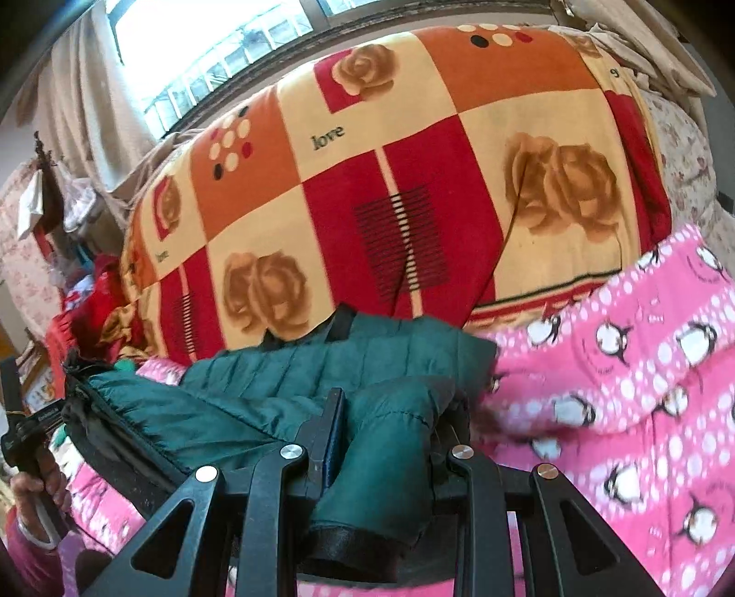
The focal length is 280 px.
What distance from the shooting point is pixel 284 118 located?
14.50 inches

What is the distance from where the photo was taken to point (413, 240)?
1.209ft

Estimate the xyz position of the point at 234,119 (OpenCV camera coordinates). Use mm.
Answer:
(-267, -405, 400)

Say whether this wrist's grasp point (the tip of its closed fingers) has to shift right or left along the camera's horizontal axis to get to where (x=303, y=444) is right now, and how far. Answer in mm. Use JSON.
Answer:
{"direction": "left", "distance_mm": 22}

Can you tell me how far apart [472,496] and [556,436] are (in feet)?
0.81

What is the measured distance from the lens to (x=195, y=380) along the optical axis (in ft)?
1.16

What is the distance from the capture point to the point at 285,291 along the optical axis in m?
0.45

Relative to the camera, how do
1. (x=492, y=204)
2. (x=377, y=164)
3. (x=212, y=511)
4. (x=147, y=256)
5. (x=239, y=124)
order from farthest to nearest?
1. (x=147, y=256)
2. (x=239, y=124)
3. (x=377, y=164)
4. (x=492, y=204)
5. (x=212, y=511)

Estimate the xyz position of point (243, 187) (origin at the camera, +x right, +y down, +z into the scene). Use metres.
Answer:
(-0.226, -0.245, 0.426)

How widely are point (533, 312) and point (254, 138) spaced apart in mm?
527

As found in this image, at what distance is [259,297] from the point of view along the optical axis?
465mm

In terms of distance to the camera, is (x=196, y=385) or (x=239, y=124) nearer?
(x=196, y=385)

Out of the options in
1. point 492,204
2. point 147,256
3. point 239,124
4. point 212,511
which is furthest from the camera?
point 147,256

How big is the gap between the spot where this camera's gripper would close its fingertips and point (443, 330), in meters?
0.20

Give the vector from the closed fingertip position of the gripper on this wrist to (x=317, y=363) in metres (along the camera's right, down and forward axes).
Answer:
(-0.062, 0.008, 0.193)

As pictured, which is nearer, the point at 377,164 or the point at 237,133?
the point at 377,164

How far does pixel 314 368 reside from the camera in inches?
12.53

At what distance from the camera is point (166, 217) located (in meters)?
0.52

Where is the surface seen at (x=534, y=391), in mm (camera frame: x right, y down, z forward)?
(183, 74, 273)

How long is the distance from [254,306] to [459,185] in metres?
0.38

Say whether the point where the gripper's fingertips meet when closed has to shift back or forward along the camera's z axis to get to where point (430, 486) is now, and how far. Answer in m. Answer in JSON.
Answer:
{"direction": "back", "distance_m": 0.057}

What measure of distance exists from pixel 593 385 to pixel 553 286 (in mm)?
140

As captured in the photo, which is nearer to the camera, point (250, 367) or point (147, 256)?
point (250, 367)

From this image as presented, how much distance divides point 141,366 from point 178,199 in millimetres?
438

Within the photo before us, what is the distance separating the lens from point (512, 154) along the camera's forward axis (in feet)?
0.97

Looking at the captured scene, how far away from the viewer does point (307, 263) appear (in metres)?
0.42

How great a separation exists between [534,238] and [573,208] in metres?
0.08
